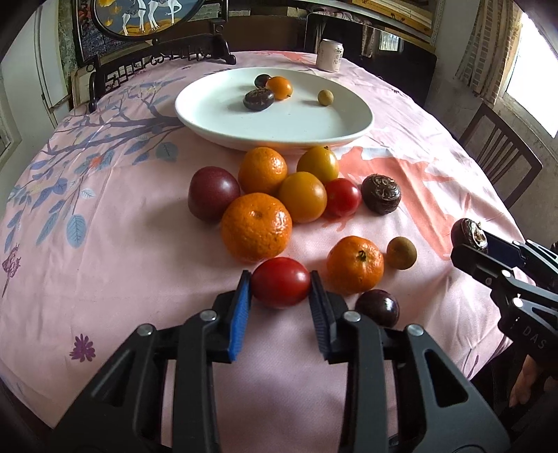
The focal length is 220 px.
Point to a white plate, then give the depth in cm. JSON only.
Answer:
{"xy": [216, 115], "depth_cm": 24.2}

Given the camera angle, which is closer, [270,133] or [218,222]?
[218,222]

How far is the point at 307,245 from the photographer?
154mm

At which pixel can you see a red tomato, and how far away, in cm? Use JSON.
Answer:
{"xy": [281, 282], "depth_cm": 10.6}

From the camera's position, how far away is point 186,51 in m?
0.40

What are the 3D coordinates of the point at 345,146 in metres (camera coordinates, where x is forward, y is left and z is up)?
(0.225, -0.075, 0.084)

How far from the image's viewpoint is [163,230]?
0.15 meters

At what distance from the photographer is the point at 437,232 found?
17.3cm

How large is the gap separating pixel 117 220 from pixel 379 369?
0.671 feet

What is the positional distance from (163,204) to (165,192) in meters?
0.01

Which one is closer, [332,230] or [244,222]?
[244,222]

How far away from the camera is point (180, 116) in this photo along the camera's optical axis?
185mm

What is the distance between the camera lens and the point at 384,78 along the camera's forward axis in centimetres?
156.3

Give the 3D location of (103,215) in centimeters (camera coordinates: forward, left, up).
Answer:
(15.0, 16.2, 0.5)

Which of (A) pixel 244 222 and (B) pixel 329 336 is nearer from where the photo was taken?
(B) pixel 329 336

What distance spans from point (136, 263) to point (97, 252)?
0.05 meters

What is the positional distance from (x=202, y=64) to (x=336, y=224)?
21.06 inches

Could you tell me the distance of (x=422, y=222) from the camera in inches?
7.01

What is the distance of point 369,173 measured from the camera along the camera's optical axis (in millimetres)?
211
